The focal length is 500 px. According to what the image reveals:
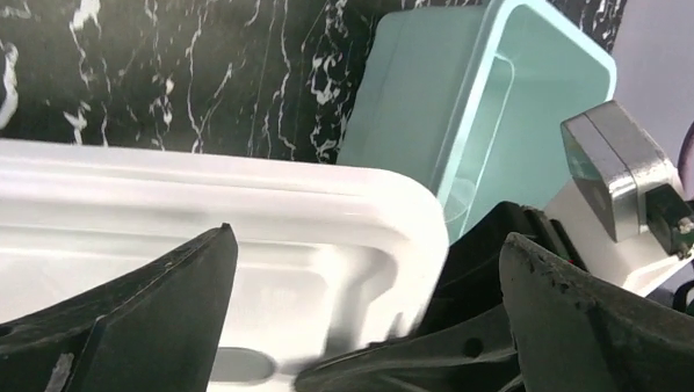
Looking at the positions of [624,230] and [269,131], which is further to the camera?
[269,131]

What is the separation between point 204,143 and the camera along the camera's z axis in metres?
0.379

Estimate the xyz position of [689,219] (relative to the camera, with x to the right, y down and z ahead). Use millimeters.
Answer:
(118, 8, 166)

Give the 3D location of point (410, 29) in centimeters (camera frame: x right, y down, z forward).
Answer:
(5.1, -13.4, 39.7)

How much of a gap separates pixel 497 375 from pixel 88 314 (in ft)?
0.589

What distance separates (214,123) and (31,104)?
0.116 metres

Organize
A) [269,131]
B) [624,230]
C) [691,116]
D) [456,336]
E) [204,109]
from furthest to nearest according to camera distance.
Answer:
[691,116]
[269,131]
[204,109]
[456,336]
[624,230]

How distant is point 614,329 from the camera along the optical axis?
7.7cm

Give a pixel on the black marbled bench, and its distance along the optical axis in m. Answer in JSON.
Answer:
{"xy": [237, 28], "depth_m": 0.365}

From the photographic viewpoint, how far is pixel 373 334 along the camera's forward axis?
21.6 centimetres

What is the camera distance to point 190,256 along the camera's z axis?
0.116 m

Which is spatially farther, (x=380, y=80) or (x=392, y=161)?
(x=380, y=80)

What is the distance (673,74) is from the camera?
704mm

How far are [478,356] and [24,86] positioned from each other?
0.951ft

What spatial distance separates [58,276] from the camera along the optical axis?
0.173m

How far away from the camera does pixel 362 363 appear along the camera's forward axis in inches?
8.49

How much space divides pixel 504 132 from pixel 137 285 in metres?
0.484

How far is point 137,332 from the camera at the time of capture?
89 millimetres
